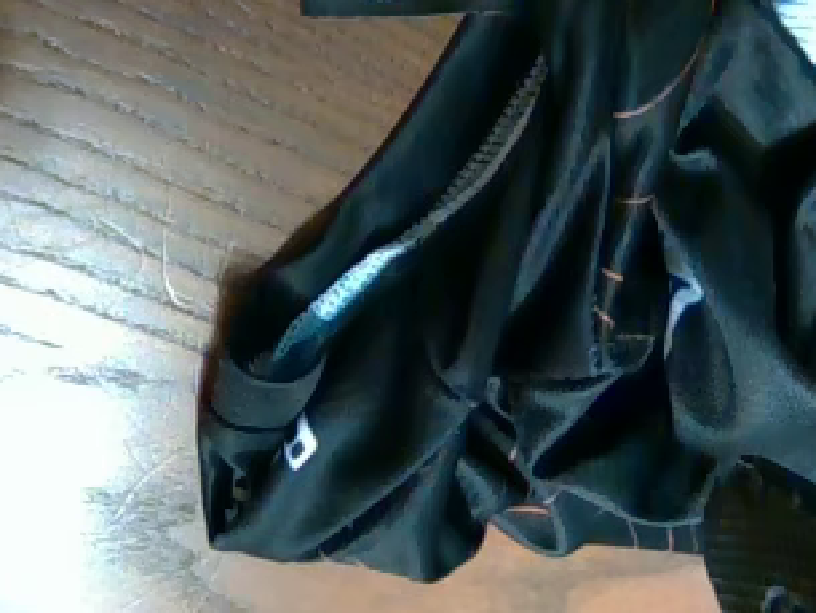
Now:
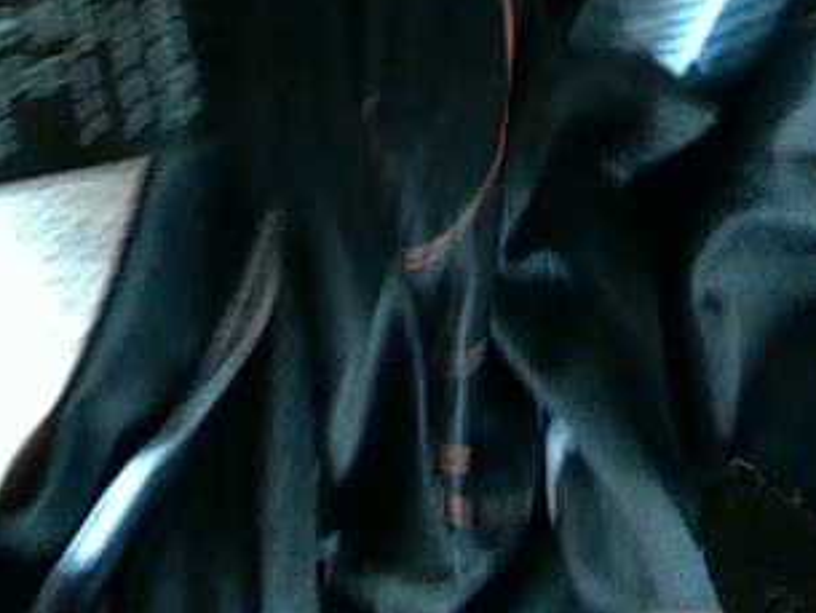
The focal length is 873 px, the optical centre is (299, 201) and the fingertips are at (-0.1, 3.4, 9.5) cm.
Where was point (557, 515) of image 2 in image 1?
[669, 356]
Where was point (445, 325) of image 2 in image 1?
[630, 174]
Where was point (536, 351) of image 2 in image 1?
[681, 224]
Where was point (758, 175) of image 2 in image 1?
out of view
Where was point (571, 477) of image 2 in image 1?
[685, 327]
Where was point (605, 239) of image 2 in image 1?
[745, 160]
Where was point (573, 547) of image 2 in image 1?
[676, 386]
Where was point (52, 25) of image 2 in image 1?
out of view
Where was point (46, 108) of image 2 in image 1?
out of view
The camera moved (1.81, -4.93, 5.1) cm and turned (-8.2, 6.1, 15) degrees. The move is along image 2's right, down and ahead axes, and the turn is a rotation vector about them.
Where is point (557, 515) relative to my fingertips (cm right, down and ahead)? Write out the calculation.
Match in image 1: (669, 356)
Lens distortion: small
With the camera's turn undone = (669, 356) rotated by (8.2, -6.1, -15) degrees = (572, 143)
Shift in y = 143 - 515 = -372 px
Pixels from centre = 143 - 201 = -58 px
Depth = (focal length * move down - pixels from centre * move ahead) / shift = (873 * (-4.93) - (-58) * 5.1) / (-372) = (-4303.89 - (-295.8)) / (-372) = -4008.09 / (-372) = 10.8 cm
Right of the camera = (x - centre x) * depth / focal length = (557 - 299) * 10.8 / 873 = 3.2 cm
Down from the camera = (y - centre y) * depth / focal length = (515 - 201) * 10.8 / 873 = 3.9 cm
Offset = (right, down, depth) - fingertips = (3.2, 3.9, 10.8) - (-0.1, 3.4, 9.5) = (3.3, 0.5, 1.3) cm
Between the fingers? maybe
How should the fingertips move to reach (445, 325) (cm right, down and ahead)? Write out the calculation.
Match in image 1: (630, 174)
Lens distortion: small
With the camera's turn undone = (630, 174) rotated by (8.2, -6.1, -15) degrees = (500, -21)
Shift in y = -21 - 325 = -346 px
Pixels from centre = -21 - 201 = -222 px
Depth = (focal length * move down - pixels from centre * move ahead) / shift = (873 * (-4.93) - (-222) * 5.1) / (-346) = (-4303.89 - (-1132.2)) / (-346) = -3171.69 / (-346) = 9.2 cm
Right of the camera = (x - centre x) * depth / focal length = (445 - 299) * 9.2 / 873 = 1.5 cm
Down from the camera = (y - centre y) * depth / focal length = (325 - 201) * 9.2 / 873 = 1.3 cm
Offset = (right, down, depth) - fingertips = (1.5, 1.3, 9.2) - (-0.1, 3.4, 9.5) = (1.6, -2.1, -0.3) cm
Between the fingers? no
